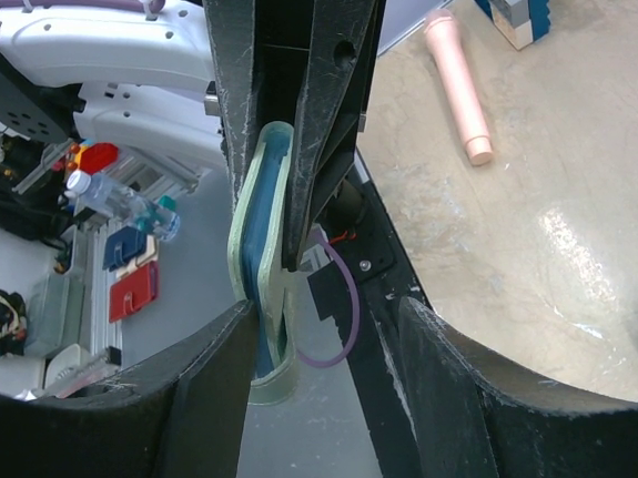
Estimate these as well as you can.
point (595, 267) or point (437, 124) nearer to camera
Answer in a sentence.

Weighing point (595, 267) against point (437, 124) for camera distance, the nearer is point (595, 267).

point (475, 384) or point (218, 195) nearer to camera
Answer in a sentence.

Weighing point (475, 384) against point (218, 195) for camera distance, the nearer is point (475, 384).

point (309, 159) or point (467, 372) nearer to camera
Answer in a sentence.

Weighing point (309, 159) against point (467, 372) for camera distance, the nearer is point (467, 372).

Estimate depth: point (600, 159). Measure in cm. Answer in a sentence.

Measured from the camera, point (600, 159) is 42.2 cm away.

